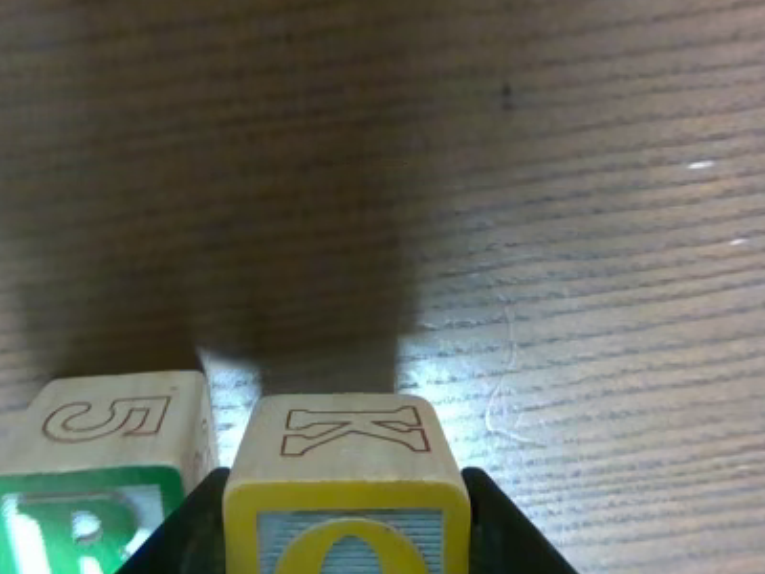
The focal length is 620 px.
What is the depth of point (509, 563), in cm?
6.6
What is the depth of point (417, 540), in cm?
7.5
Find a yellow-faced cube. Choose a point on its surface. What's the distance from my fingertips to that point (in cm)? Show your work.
Where the fingertips would meet: pixel (331, 505), depth ≈ 9.5 cm
Yellow-faced cube: pixel (347, 496), depth ≈ 7.4 cm
Ahead = object depth - fingertip depth = 7.4 - 9.5 = -2.1 cm
Right of the fingertips ≈ 0.2 cm
Down from the fingertips ≈ -0.9 cm
Total distance = √(ahead² + right² + down²) = √((-2.1)² + 0.2² + (-0.9)²) = 2.3 cm
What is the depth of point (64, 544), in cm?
9.2
